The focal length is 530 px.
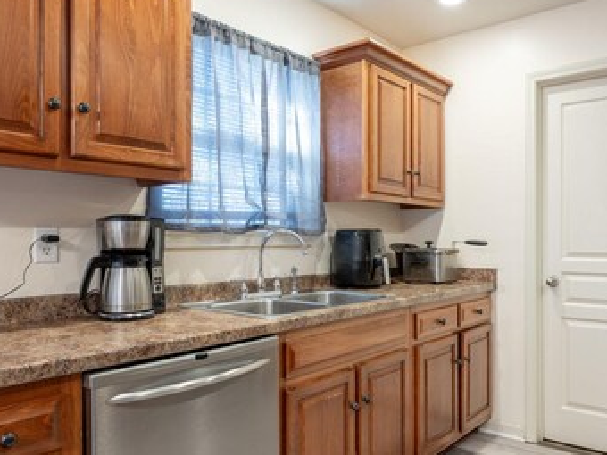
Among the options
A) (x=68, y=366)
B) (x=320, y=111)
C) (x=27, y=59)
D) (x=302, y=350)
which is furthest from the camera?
(x=320, y=111)

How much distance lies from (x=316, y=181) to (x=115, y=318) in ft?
4.53

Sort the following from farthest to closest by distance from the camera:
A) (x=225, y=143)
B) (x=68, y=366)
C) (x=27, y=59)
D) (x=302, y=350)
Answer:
(x=225, y=143)
(x=302, y=350)
(x=27, y=59)
(x=68, y=366)

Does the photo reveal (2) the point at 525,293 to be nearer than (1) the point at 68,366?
No

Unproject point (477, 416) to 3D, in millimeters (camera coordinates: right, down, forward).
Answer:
(1038, 1125, 3042)

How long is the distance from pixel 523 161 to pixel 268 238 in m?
1.65

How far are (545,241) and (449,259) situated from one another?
1.95 feet

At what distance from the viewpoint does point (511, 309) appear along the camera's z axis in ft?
10.3

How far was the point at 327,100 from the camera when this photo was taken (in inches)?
116

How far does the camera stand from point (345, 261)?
286 cm

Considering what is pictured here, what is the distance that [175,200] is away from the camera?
2.21 meters

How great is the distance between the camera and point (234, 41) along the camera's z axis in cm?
246

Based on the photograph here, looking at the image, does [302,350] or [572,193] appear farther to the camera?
[572,193]

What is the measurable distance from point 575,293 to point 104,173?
8.62 ft

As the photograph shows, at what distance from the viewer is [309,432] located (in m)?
1.92

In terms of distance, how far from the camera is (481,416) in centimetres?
309

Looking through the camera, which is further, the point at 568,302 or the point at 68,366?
the point at 568,302

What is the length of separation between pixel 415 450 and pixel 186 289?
134 cm

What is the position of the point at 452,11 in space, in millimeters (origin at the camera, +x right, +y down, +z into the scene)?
(887, -1274, 3094)

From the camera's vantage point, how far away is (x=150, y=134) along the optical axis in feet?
6.04

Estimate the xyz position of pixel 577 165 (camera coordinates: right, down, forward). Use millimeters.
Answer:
(1607, -364, 2997)

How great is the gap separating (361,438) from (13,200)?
1.57 metres

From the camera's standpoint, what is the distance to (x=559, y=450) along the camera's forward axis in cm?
295
